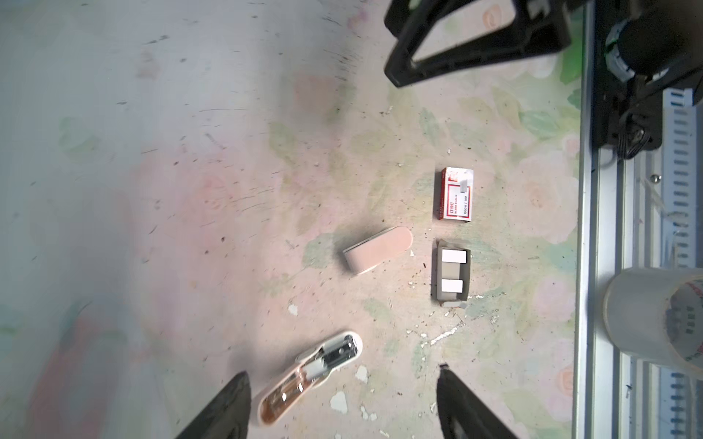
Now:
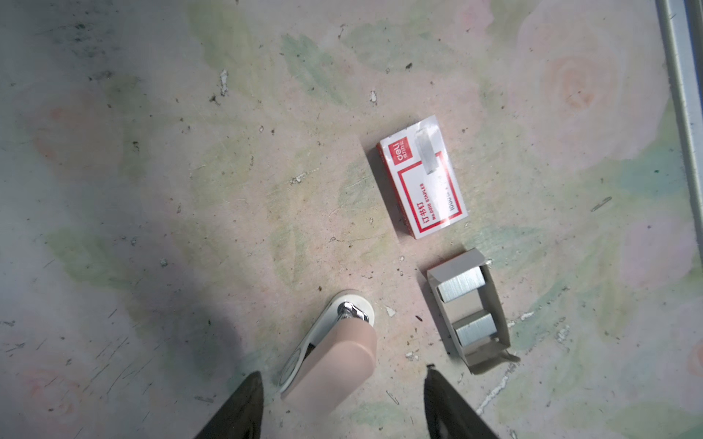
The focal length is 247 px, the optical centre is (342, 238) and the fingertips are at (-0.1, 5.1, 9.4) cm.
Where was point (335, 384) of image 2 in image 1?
[386, 248]
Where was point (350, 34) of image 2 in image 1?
[450, 123]
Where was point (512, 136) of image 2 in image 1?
[502, 202]
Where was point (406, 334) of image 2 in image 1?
[414, 270]
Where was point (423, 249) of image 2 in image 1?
[442, 230]
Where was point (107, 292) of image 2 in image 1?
[280, 161]
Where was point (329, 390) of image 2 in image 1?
[381, 250]
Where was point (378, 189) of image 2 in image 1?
[433, 190]
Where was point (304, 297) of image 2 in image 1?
[373, 220]
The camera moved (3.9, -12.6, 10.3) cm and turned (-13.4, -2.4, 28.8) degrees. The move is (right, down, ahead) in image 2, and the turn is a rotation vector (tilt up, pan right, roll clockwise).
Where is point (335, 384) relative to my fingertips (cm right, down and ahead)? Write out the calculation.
Match in image 1: (386, 248)
Lens distortion: small
Corrected for the turn = (386, 248) rotated by (13.4, 2.4, -28.8) degrees = (383, 166)
Parallax in y = 166 − 384 = -218 px
Pixels from centre = 166 − 238 = -72 px
Depth = (focal length × move down − pixels from centre × move ahead) / parallax = (247 × (-12.6) − (-72) × 10.3) / (-218) = (-3112.2 − (-741.6)) / (-218) = -2370.6 / (-218) = 10.9 cm
Right of the camera ≈ -0.3 cm
Down from the camera ≈ 6.0 cm
Offset = (right, down, depth) − fingertips = (-0.3, 6.0, 10.9) − (-0.1, 5.1, 9.4) = (-0.2, 0.9, 1.5) cm
Would the fingertips close on that exact spot? maybe
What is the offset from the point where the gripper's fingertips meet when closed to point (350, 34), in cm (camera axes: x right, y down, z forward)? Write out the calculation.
Match in image 1: (450, 123)
Lens distortion: small
Corrected for the turn = (450, 123) rotated by (13.4, 2.4, -28.8) degrees = (384, -10)
Parallax in y = -10 − 34 = -44 px
Pixels from centre = -10 − 238 = -248 px
Depth = (focal length × move down − pixels from centre × move ahead) / parallax = (247 × (-12.6) − (-248) × 10.3) / (-44) = (-3112.2 − (-2554.4)) / (-44) = -557.8 / (-44) = 12.7 cm
Right of the camera ≈ 0.4 cm
Down from the camera ≈ -9.9 cm
Offset = (right, down, depth) − fingertips = (0.4, -9.9, 12.7) − (-0.1, 5.1, 9.4) = (0.5, -15.0, 3.3) cm
Would the fingertips close on that exact spot? no
